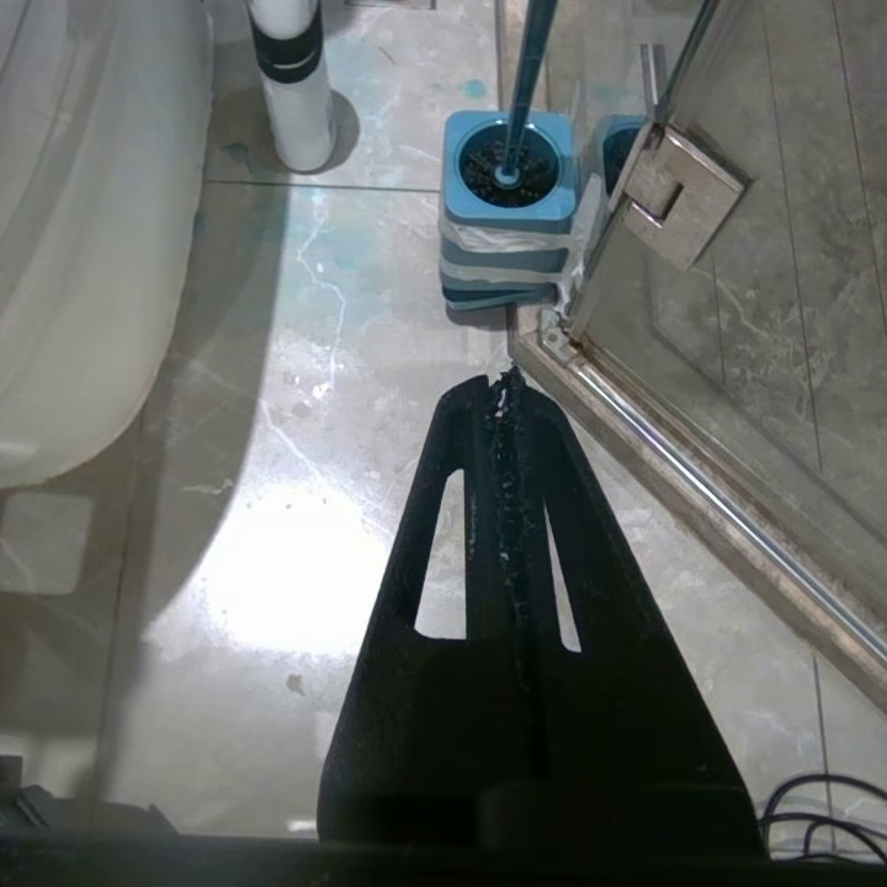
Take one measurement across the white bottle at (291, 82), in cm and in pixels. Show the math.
Real size: about 5.4 cm
Edges: (263, 87), (327, 78)
Apparent size = sqrt((327 - 263)^2 + (87 - 78)^2) = 65 px
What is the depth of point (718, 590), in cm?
65.1
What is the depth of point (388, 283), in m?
0.743
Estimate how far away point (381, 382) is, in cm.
71.2
